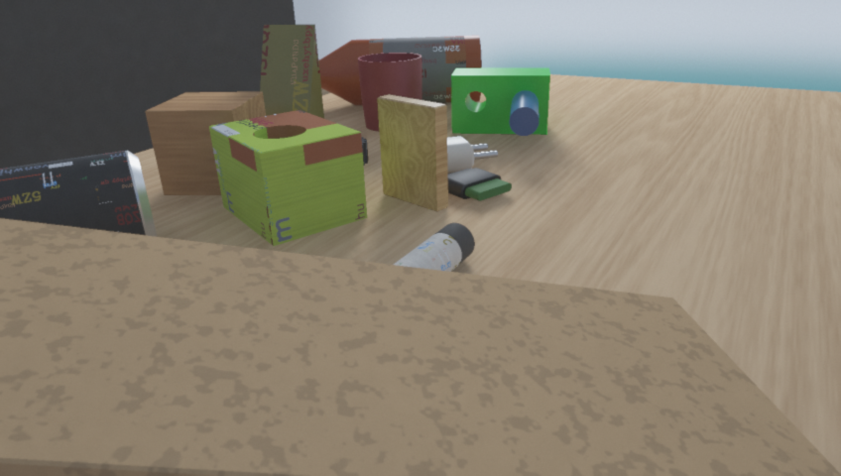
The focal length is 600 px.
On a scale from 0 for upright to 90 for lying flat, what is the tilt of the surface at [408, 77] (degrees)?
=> 1
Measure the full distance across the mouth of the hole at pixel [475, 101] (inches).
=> 0.7
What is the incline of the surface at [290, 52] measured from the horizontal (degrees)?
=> 67
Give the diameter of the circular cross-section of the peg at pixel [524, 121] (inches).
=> 0.8
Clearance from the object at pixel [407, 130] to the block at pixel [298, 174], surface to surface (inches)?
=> 1.1
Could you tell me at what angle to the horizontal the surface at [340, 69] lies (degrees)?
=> 75
